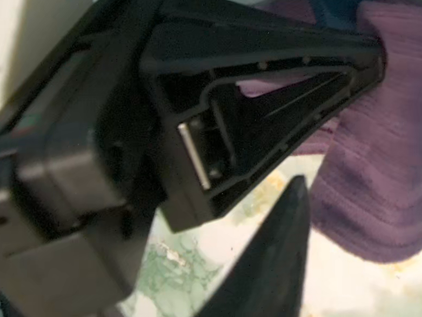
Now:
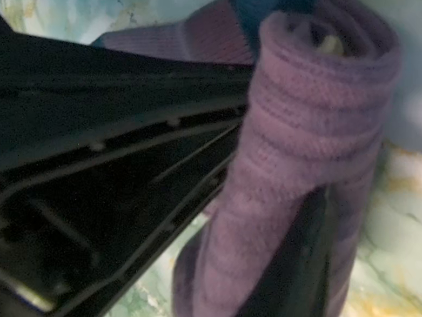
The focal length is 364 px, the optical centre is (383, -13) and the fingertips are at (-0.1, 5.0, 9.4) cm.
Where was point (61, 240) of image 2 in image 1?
[218, 140]
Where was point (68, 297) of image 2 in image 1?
[219, 182]
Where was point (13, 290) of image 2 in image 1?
[193, 164]
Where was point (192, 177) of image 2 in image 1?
[302, 111]
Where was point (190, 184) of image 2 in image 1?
[301, 116]
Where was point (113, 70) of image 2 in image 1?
[264, 20]
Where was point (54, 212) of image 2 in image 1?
[221, 115]
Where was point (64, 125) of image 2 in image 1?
[250, 46]
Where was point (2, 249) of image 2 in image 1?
[196, 129]
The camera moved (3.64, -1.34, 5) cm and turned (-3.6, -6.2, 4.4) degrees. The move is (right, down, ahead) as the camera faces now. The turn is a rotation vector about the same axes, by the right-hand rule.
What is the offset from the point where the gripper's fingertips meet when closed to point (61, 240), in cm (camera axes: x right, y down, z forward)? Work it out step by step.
Match in image 1: (218, 140)
Lens distortion: small
With the camera's turn undone = (218, 140) rotated by (3.6, 6.2, -4.4) degrees = (277, 118)
Disparity in x = 277 - 61 = 216 px
Pixels from centre = 277 - 383 = -106 px
Depth = (focal length × move right - pixels from centre × move ahead) / disparity = (364 × 3.64 - (-106) × 5) / 216 = (1324.96 - (-530)) / 216 = 1854.96 / 216 = 8.6 cm
Right of the camera ≈ -7.7 cm
Down from the camera ≈ 5.6 cm
Offset = (right, down, depth) - fingertips = (-7.7, 5.6, 8.6) - (-0.1, 5.0, 9.4) = (-7.6, 0.6, -0.8) cm
Would closing now pinch that exact spot? no
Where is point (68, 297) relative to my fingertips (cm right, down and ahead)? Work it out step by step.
Match in image 1: (219, 182)
Lens distortion: small
With the camera's turn undone = (219, 182) rotated by (3.6, 6.2, -4.4) degrees = (282, 156)
Disparity in x = 282 - 68 = 214 px
Pixels from centre = 282 - 383 = -101 px
Depth = (focal length × move right - pixels from centre × move ahead) / disparity = (364 × 3.64 - (-101) × 5) / 214 = (1324.96 - (-505)) / 214 = 1829.96 / 214 = 8.6 cm
Right of the camera ≈ -7.5 cm
Down from the camera ≈ 6.9 cm
Offset = (right, down, depth) - fingertips = (-7.5, 6.9, 8.6) - (-0.1, 5.0, 9.4) = (-7.4, 1.9, -0.8) cm
Would closing now pinch that exact spot? no
